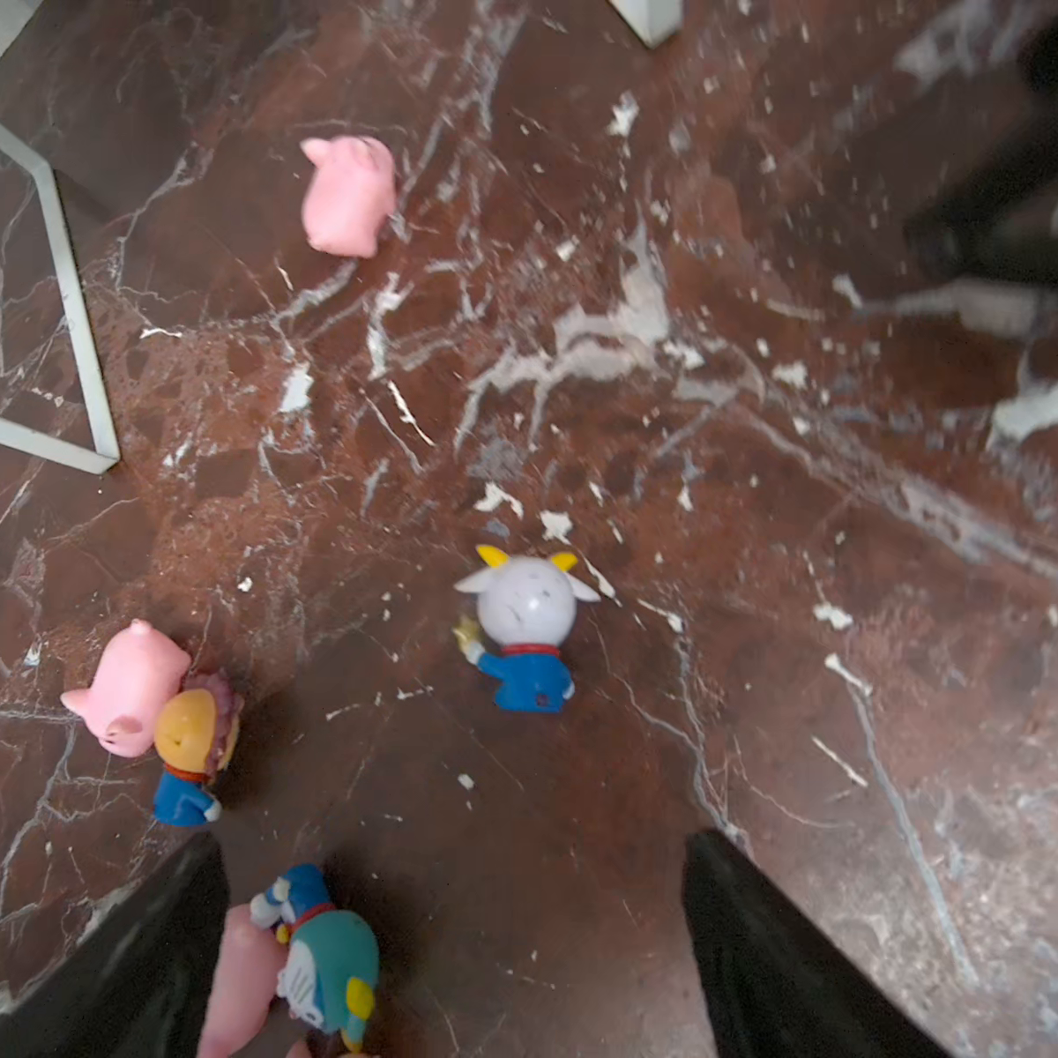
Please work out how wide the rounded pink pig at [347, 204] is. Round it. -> Probably around 0.04 metres.
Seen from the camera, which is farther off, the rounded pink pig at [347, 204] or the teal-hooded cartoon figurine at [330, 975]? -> It would be the rounded pink pig.
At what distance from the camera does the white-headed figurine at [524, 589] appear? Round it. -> Estimated at 0.17 metres.
